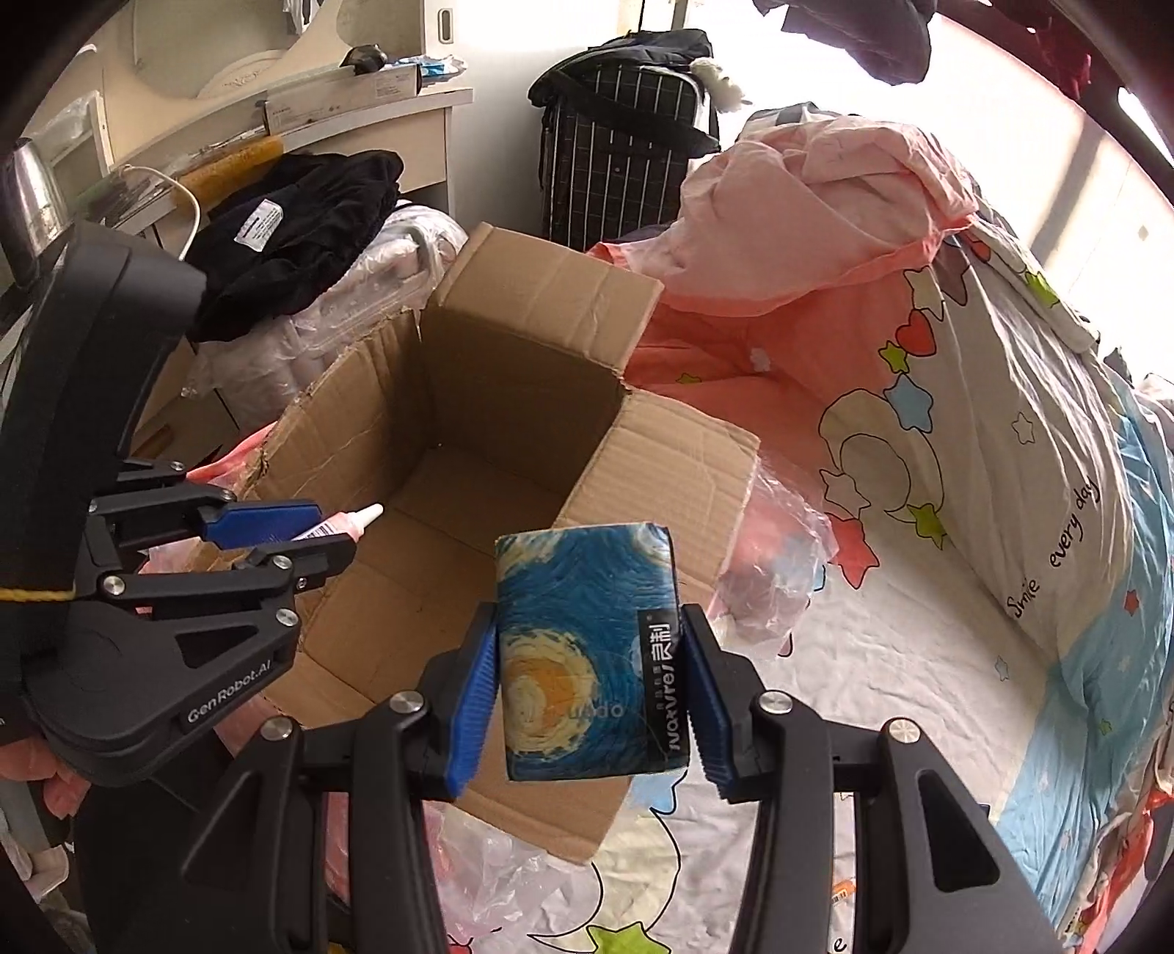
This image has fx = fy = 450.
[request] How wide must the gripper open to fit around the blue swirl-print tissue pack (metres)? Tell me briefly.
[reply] Roughly 0.042 metres.
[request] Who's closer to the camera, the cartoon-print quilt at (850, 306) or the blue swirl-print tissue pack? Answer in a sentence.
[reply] The closer one is the blue swirl-print tissue pack.
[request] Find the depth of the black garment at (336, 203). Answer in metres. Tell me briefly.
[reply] Looks like 0.318 metres.
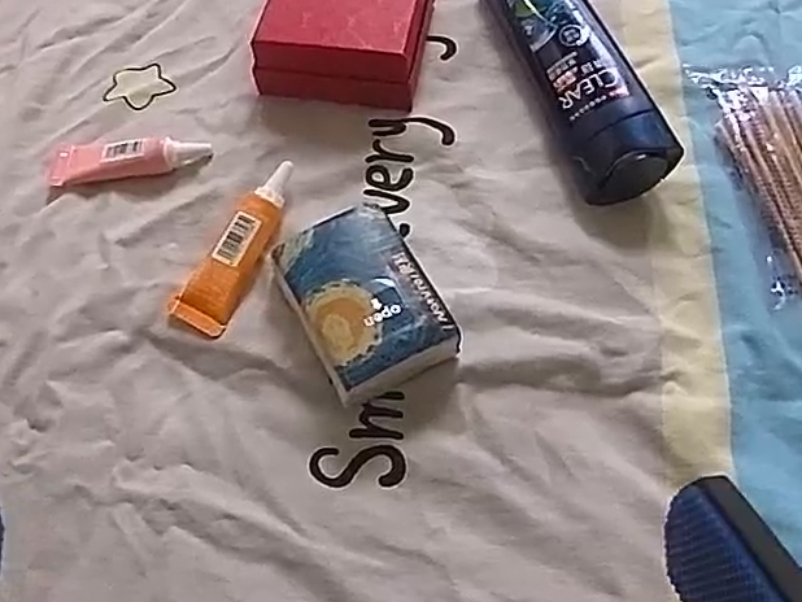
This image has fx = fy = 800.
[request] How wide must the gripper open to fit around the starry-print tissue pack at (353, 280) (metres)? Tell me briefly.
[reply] Roughly 0.046 metres.
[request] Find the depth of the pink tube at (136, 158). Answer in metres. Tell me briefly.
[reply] Looks like 0.334 metres.
